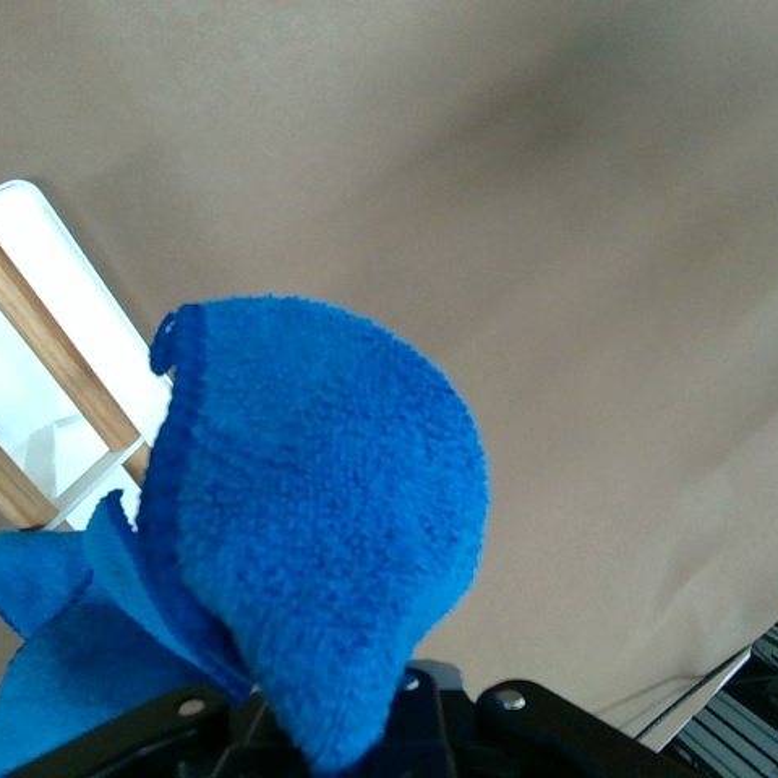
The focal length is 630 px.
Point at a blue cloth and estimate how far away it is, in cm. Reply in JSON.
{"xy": [310, 522], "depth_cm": 9.6}
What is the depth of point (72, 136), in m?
0.330
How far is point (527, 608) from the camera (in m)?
0.591
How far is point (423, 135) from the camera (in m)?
0.424
